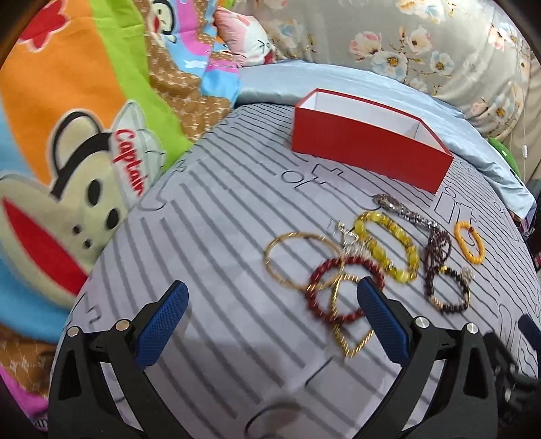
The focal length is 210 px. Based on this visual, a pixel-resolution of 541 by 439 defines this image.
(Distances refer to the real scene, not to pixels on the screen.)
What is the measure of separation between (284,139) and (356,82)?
65.1 centimetres

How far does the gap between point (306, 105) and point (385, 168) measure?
0.16m

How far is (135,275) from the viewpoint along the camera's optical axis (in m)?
0.14

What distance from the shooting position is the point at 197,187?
21.6 cm

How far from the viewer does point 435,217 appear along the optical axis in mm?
201

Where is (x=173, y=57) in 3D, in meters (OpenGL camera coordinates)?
(-0.220, 0.367, -0.324)

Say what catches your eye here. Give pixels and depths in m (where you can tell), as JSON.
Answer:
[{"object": "red bead bracelet", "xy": [312, 297]}, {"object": "open red box", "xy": [368, 150], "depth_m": 0.236}, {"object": "yellow stone bracelet", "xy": [385, 246]}, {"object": "colourful monkey-print blanket", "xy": [68, 134]}, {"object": "orange bead bracelet", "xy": [468, 241]}, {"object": "dark bead bracelet", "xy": [449, 290]}]

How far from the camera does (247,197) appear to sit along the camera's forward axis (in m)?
0.21

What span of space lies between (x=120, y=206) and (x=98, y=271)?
0.252ft

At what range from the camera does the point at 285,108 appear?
0.41 metres

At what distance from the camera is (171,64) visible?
1.002ft

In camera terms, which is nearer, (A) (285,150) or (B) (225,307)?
(B) (225,307)

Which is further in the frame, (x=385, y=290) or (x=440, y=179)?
(x=440, y=179)

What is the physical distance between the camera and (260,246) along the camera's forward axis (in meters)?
0.17

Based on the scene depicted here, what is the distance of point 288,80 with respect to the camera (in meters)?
0.52

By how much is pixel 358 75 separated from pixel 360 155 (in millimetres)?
925

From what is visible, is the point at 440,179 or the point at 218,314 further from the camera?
the point at 440,179

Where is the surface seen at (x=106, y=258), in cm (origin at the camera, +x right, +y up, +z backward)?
(-15.5, -3.7, -14.8)
